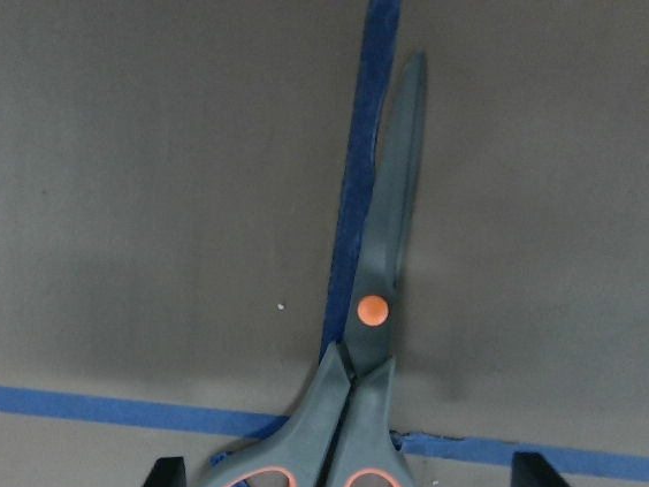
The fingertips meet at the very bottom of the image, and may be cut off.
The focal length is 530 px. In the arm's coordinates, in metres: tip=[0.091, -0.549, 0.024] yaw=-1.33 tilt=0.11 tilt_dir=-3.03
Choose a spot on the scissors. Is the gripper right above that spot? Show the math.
Scissors: at (335, 442)
Where the gripper would land: (339, 423)
Error right in the picture ~ -0.002 m
Error up in the picture ~ -0.009 m
Picture right, in the arm's axes = (cos(yaw), sin(yaw)) = (cos(-1.33), sin(-1.33)) = (0.238, -0.971)
Picture up, in the arm's axes = (-sin(yaw), cos(yaw)) = (0.971, 0.238)
Move = error right * picture right + error up * picture up = -0.002 * (0.238, -0.971) + (-0.009) * (0.971, 0.238) = (-0.009, 0.000) m
New position = tip + move = (0.091, -0.549) + (-0.009, 0.000) = (0.082, -0.549) m
Length of the move = sqrt((-0.009)**2 + 0.000**2) = 0.009 m
Lined up (within 0.02 m)? 0.009 < 0.02, so yes
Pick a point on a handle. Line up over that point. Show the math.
Handle: at (365, 451)
Where the gripper would land: (339, 423)
Error right in the picture ~ 0.009 m
Error up in the picture ~ -0.010 m
Picture right, in the arm's axes = (cos(yaw), sin(yaw)) = (cos(-1.33), sin(-1.33)) = (0.238, -0.971)
Picture up, in the arm's axes = (-sin(yaw), cos(yaw)) = (0.971, 0.238)
Move = error right * picture right + error up * picture up = 0.009 * (0.238, -0.971) + (-0.010) * (0.971, 0.238) = (-0.008, -0.011) m
New position = tip + move = (0.091, -0.549) + (-0.008, -0.011) = (0.083, -0.560) m
Length of the move = sqrt((-0.008)**2 + (-0.011)**2) = 0.014 m
Lined up before the move (within 0.02 m)? 0.014 < 0.02, so yes
